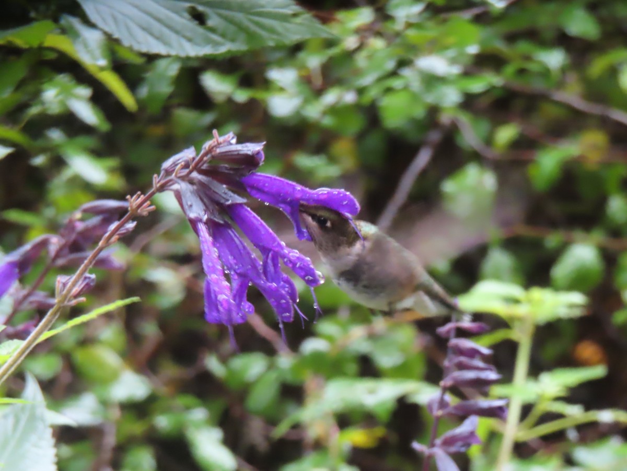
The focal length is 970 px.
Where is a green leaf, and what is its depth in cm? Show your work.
Location: (354, 399)
Edges: (274, 430), (434, 386)
Size in the image = sqrt((434 - 274)**2 + (430 - 386)**2) = 166 px
Real size ~ 7.9 cm
Distance = focal length * real size / size in the image = 970 * 7.9 / 166 = 46.2 cm
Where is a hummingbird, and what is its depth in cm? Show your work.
Location: (373, 265)
Edges: (299, 210), (461, 313)
Size in the image = sqrt((461 - 299)**2 + (313 - 210)**2) = 192 px
Real size ~ 7.1 cm
Distance = focal length * real size / size in the image = 970 * 7.1 / 192 = 35.9 cm
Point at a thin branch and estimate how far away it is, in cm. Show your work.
Location: (411, 176)
Edges: (380, 227), (447, 123)
Size in the image = sqrt((447 - 380)**2 + (227 - 123)**2) = 124 px
Real size ~ 7.2 cm
Distance = focal length * real size / size in the image = 970 * 7.2 / 124 = 56.3 cm
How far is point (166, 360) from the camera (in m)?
0.619
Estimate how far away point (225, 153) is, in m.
0.280
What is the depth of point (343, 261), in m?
0.347
